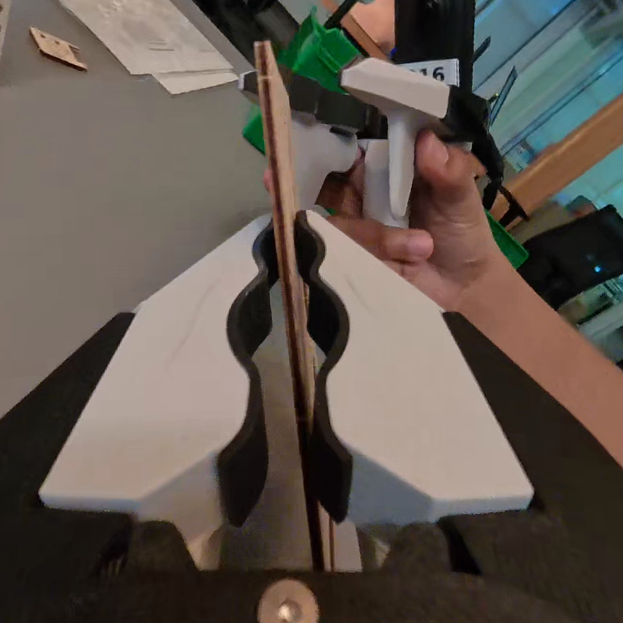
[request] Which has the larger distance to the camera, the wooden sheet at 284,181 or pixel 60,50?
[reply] My answer is pixel 60,50.
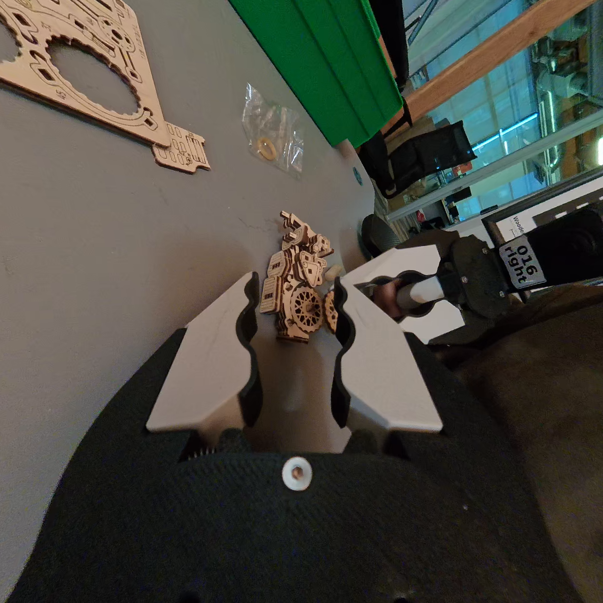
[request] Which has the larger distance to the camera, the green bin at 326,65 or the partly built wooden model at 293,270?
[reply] My answer is the green bin.
